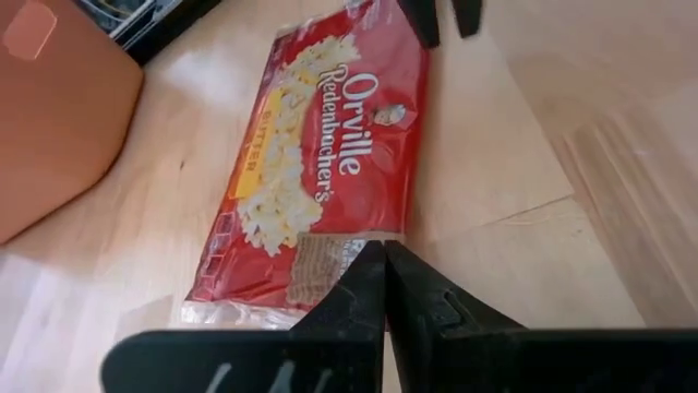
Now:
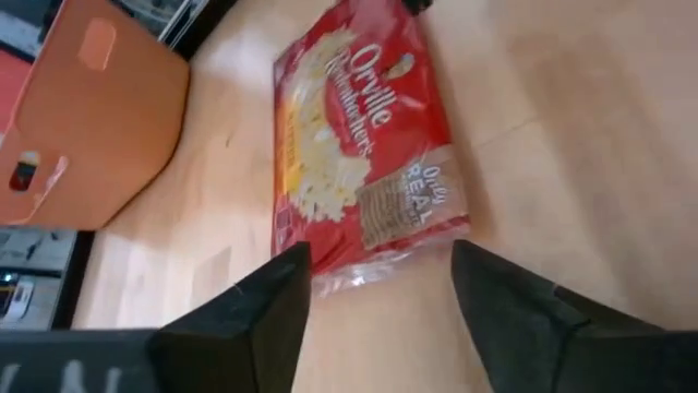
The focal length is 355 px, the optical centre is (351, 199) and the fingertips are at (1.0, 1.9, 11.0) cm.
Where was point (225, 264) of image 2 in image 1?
[164, 316]
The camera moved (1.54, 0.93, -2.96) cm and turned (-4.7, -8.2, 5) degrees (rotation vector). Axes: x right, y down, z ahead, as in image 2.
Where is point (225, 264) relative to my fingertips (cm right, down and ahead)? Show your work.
Same point in image 1: (164, 316)
Lens distortion: small
With the camera's turn undone = (164, 316) rotated by (4.7, 8.2, -5) degrees = (237, 291)
Parallax in y = 291 - 264 = 27 px
Pixels from centre = 291 - 199 = 92 px
Depth = (focal length · move down - pixels from centre · move ahead) / parallax = (355 · 0.93 - 92 · (-2.96)) / 27 = (330.15 - (-272.32)) / 27 = 602.47 / 27 = 22.3 cm
Right of the camera = (x - centre x) · depth / focal length = (225 - 351) · 22.3 / 355 = -7.9 cm
Down from the camera = (y - centre y) · depth / focal length = (264 - 199) · 22.3 / 355 = 4.1 cm
From the fingertips = (right, down, depth) - fingertips = (-7.9, 4.1, 22.3) - (1.0, 1.9, 11.0) = (-8.9, 2.2, 11.3) cm
Would closing now pinch that exact spot? no
